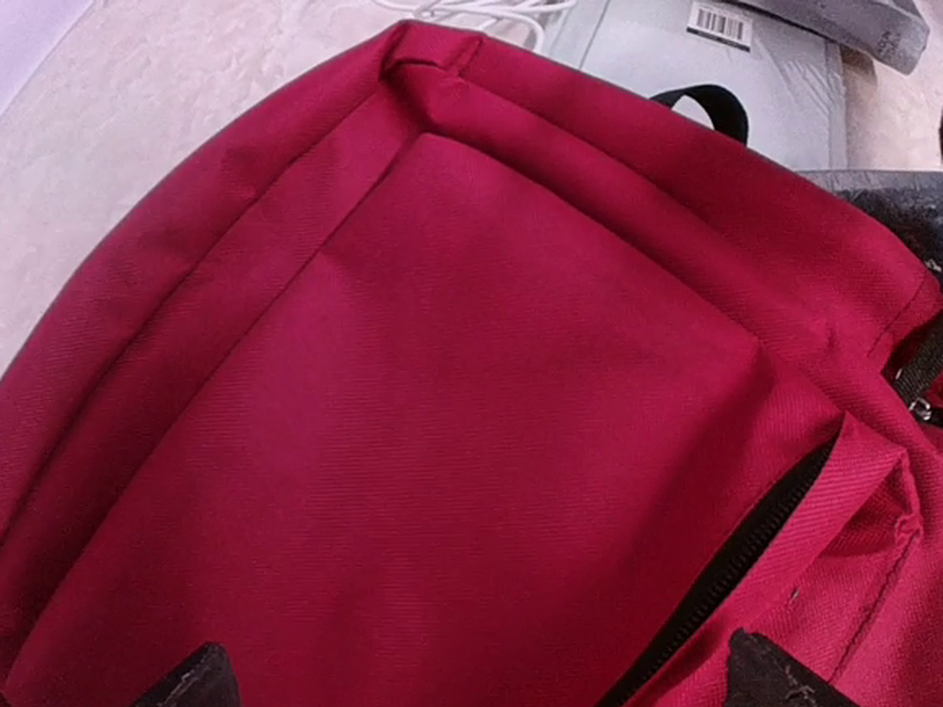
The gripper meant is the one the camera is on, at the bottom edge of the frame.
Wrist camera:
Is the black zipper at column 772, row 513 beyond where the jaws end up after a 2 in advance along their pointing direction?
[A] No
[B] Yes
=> [A]
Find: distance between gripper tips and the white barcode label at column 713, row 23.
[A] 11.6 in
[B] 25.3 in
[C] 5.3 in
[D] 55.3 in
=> [A]
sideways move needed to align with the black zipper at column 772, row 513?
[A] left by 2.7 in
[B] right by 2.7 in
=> [B]
